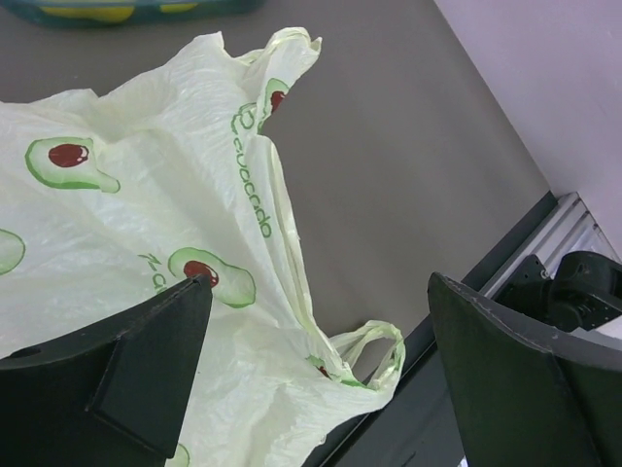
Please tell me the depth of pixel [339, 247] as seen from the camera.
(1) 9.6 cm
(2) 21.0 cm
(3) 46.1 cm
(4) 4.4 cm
(3)
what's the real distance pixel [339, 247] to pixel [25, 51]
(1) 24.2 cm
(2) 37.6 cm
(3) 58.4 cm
(2)
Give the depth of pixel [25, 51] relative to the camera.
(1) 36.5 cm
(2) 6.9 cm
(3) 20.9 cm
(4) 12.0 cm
(1)
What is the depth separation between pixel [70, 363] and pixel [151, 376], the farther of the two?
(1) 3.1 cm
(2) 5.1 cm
(1)
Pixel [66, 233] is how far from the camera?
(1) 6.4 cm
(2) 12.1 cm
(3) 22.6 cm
(3)
